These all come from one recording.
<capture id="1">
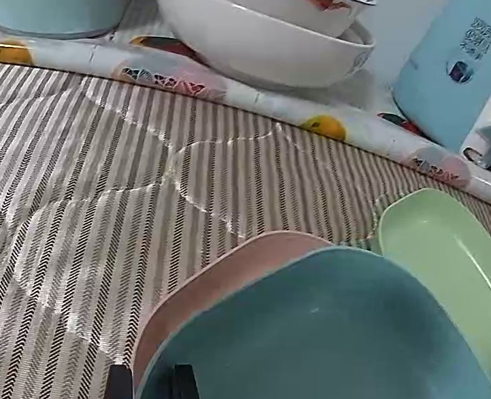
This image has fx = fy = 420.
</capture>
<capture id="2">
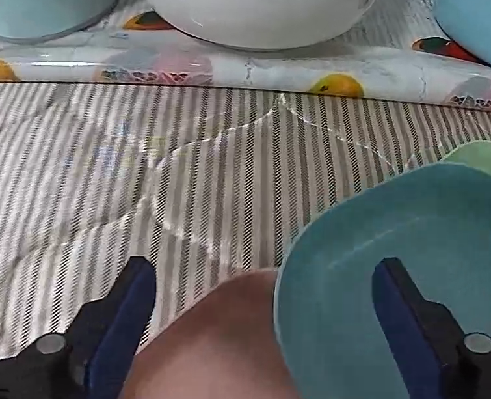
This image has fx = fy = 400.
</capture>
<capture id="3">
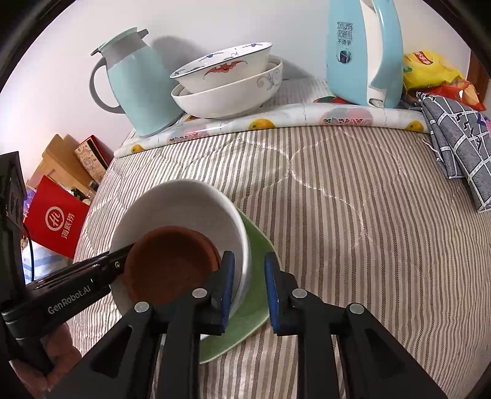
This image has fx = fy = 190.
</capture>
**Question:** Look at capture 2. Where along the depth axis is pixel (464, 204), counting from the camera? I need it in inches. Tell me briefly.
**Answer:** Close to 6.5 in.

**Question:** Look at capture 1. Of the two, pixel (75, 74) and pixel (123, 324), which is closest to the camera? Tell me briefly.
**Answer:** Pixel (123, 324).

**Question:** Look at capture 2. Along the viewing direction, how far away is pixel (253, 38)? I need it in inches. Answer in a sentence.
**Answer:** It's 9.1 in away.

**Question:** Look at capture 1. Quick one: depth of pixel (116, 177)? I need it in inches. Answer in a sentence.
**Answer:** It's 9.0 in away.

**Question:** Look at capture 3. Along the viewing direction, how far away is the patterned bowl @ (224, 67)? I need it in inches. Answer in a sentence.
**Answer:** The camera is 7.6 in from the patterned bowl @ (224, 67).

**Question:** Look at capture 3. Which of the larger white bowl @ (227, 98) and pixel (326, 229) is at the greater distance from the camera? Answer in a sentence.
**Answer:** The larger white bowl @ (227, 98) is the farther one.

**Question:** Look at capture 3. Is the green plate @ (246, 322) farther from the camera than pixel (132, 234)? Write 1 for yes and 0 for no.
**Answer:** 0

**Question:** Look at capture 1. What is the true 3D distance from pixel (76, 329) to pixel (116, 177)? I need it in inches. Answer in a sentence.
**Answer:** It's about 3.8 in.

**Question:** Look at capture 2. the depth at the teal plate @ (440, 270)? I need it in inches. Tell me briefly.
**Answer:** 6.4 in.

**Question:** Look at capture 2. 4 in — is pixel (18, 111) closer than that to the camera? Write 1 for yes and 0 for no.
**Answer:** 0

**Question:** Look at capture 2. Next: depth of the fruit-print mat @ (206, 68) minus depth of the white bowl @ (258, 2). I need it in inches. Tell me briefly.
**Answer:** Close to 1.7 in.

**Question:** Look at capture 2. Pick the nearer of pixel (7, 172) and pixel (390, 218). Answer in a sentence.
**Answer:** Pixel (390, 218) is nearer the lens.

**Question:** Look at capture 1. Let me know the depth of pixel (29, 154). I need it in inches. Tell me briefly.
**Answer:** Close to 8.6 in.

